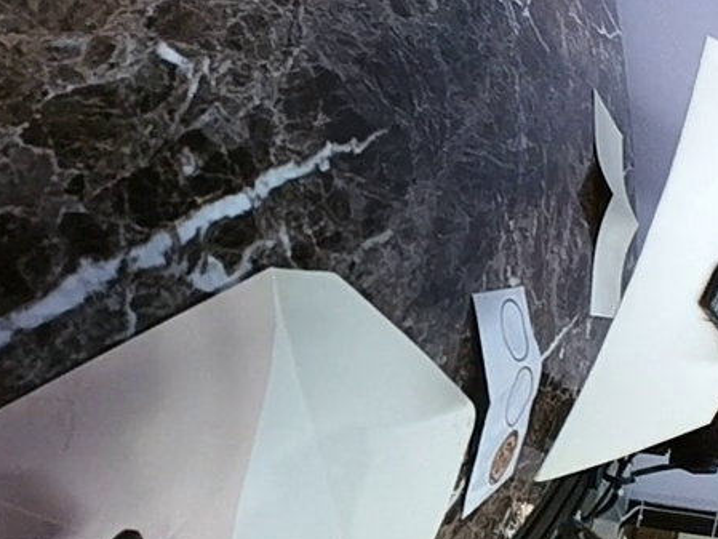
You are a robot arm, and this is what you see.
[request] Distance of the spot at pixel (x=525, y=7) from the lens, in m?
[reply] It's 0.30 meters away.
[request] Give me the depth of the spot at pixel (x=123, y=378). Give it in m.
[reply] Approximately 0.11 meters.
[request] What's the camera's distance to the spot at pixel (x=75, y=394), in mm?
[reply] 100 millimeters or so.
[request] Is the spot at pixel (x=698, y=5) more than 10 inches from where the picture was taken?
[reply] yes
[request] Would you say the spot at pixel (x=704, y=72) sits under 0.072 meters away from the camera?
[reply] no
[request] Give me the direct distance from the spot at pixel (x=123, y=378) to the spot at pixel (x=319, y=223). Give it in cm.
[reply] The distance is about 7 centimeters.
